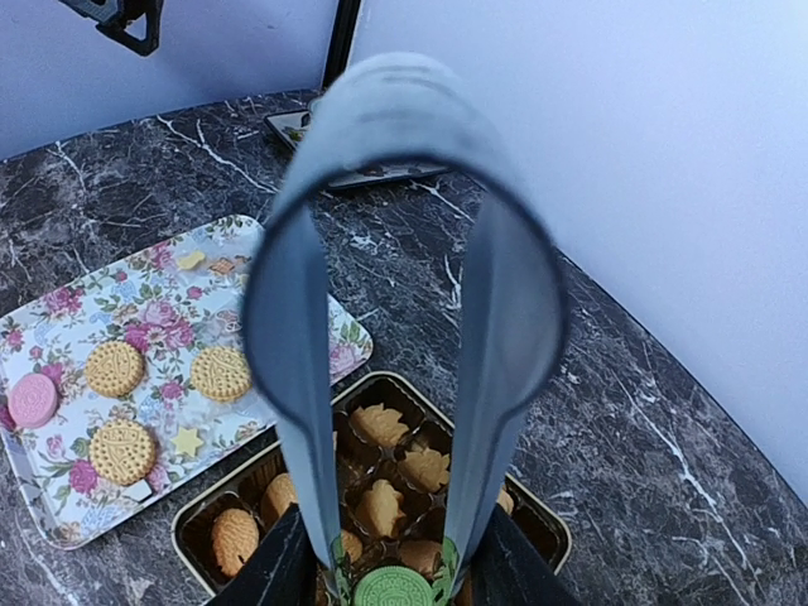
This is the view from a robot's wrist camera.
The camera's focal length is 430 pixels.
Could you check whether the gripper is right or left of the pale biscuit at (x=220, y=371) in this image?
Right
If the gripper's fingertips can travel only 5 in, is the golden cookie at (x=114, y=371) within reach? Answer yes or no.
No
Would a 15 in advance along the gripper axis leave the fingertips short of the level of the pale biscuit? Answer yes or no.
No
